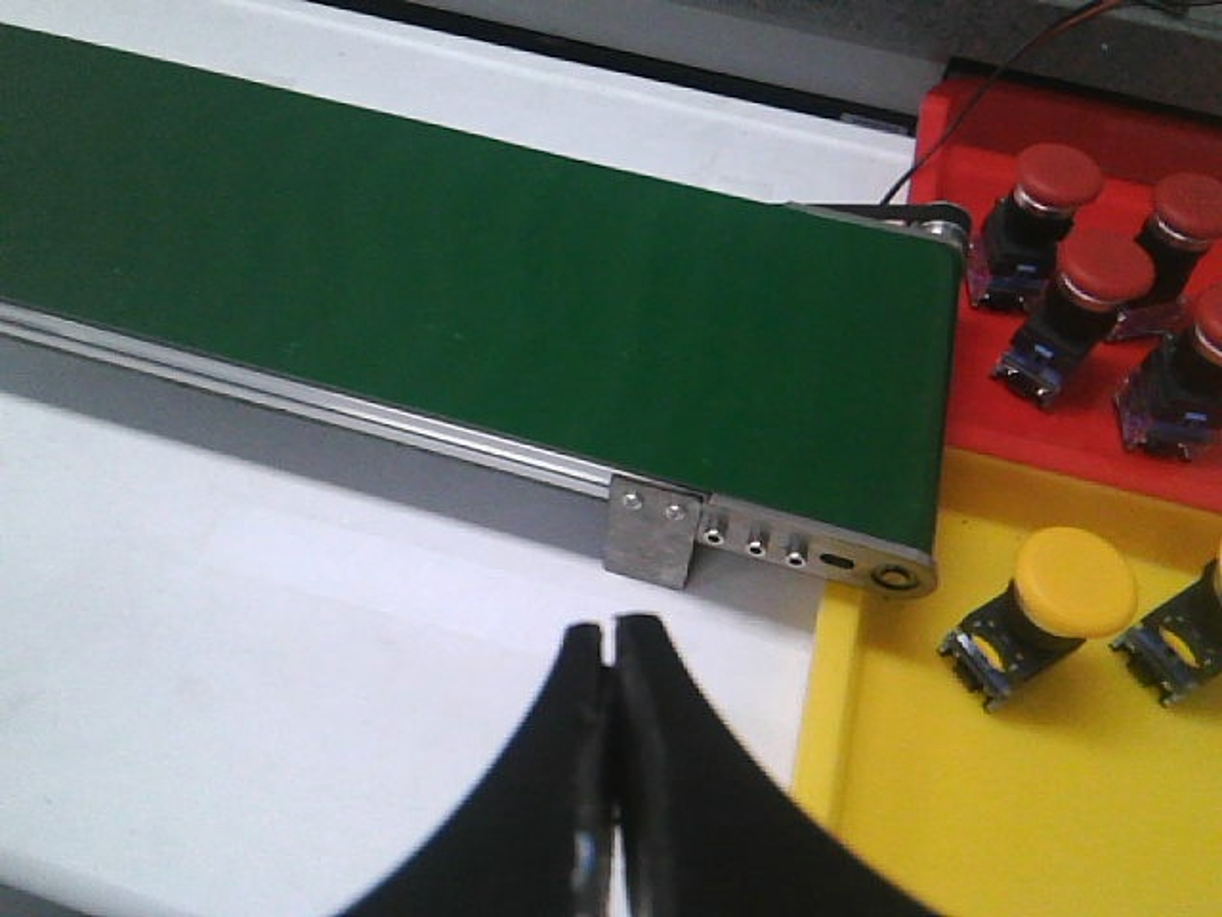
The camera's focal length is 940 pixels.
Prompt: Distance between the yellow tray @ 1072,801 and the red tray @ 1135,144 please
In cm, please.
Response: ~36 centimeters.

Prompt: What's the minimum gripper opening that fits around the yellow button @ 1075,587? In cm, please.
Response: ~4 centimeters.

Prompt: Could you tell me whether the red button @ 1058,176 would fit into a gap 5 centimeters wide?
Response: Yes.

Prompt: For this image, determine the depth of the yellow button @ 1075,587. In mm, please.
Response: ~297 millimeters.

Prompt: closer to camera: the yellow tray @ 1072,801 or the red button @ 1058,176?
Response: The yellow tray.

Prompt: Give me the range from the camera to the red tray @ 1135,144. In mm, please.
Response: ~509 millimeters.

